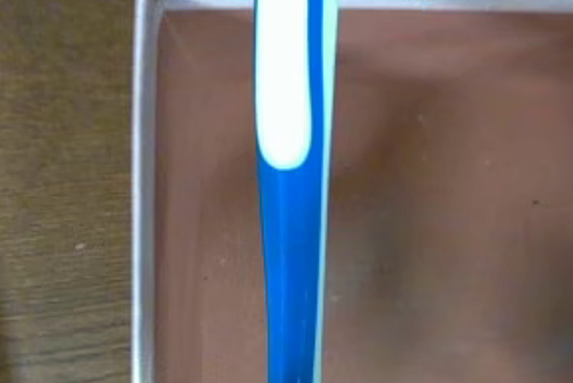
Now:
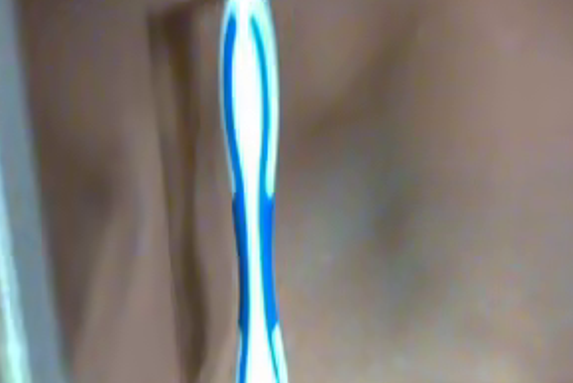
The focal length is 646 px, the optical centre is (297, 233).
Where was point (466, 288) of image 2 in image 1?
[452, 331]
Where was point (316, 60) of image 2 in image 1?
[335, 131]
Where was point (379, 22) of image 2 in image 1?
[389, 105]
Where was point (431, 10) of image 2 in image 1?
[431, 98]
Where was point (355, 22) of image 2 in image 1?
[369, 103]
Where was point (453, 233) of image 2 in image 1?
[442, 282]
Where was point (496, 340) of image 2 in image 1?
[476, 377]
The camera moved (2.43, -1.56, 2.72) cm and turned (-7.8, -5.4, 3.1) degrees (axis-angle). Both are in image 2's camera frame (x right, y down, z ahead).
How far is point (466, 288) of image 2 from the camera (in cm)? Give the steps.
In image 1: (452, 331)
Lens distortion: small
Corrected for the turn = (452, 331) rotated by (7.8, 5.4, -3.1) degrees = (519, 233)
Disparity in y = 233 - 288 = -55 px
Pixels from centre = 233 - 233 = 0 px
Depth = (focal length × move down - pixels from centre × move ahead) / disparity = (646 × (-1.56) - 0 × 2.72) / (-55) = (-1007.76 - 0) / (-55) = -1007.76 / (-55) = 18.3 cm
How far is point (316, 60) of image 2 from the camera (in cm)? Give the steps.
In image 1: (335, 131)
Lens distortion: small
Corrected for the turn = (335, 131) rotated by (7.8, 5.4, -3.1) degrees = (391, 33)
Disparity in x = 391 - 316 = 75 px
Pixels from centre = 391 - 297 = 94 px
Depth = (focal length × move right - pixels from centre × move ahead) / disparity = (646 × 2.43 - 94 × 2.72) / 75 = (1569.78 - 255.68) / 75 = 1314.1 / 75 = 17.5 cm
